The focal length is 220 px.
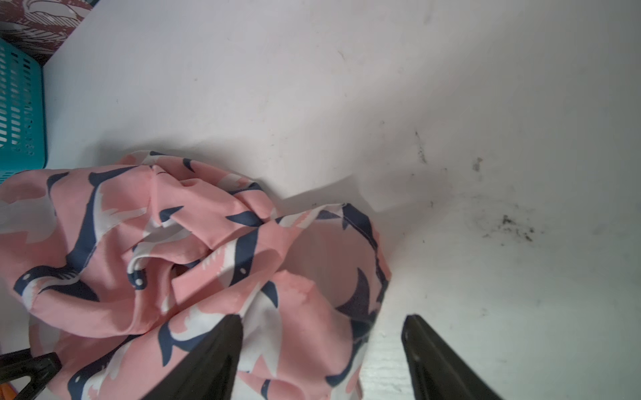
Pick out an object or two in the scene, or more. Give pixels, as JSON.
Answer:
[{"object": "hem", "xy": [347, 276]}]

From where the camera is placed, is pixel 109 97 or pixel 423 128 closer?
pixel 423 128

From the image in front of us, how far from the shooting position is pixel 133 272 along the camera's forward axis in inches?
6.39

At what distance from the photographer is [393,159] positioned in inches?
6.11

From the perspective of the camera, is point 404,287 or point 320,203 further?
point 320,203

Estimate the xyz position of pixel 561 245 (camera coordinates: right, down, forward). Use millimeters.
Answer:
(128, 23, 119)

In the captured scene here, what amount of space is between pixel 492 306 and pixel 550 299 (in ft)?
0.086

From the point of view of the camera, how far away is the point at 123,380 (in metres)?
0.156

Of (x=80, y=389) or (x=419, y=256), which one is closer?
(x=419, y=256)

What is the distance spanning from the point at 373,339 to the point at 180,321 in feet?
0.417

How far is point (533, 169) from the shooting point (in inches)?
4.93

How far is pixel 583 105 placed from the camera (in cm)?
11.9

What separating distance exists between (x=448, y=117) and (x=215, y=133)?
0.201 meters

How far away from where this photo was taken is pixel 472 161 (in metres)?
0.137

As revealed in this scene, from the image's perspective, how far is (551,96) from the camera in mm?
124

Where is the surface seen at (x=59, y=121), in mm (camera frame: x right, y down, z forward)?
(-411, -112, 353)

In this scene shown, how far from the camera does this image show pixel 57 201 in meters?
0.189

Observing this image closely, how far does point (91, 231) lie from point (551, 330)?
0.309 meters
